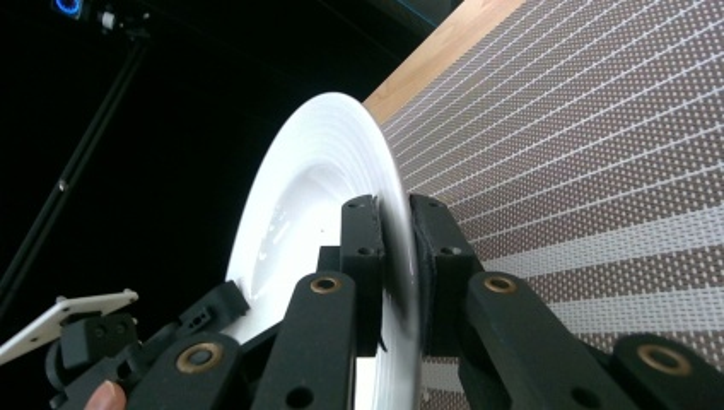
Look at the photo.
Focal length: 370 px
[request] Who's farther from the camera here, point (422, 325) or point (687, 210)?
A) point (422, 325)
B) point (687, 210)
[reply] B
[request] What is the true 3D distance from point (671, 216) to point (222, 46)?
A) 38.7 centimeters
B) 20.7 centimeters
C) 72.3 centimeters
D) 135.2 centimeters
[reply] D
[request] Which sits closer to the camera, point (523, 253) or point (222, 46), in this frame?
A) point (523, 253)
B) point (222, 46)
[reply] A
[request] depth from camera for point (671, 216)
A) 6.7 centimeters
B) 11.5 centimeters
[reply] B
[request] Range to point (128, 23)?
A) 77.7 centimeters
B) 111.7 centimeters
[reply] B
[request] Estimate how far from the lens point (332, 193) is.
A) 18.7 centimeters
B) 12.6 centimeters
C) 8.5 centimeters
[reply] A
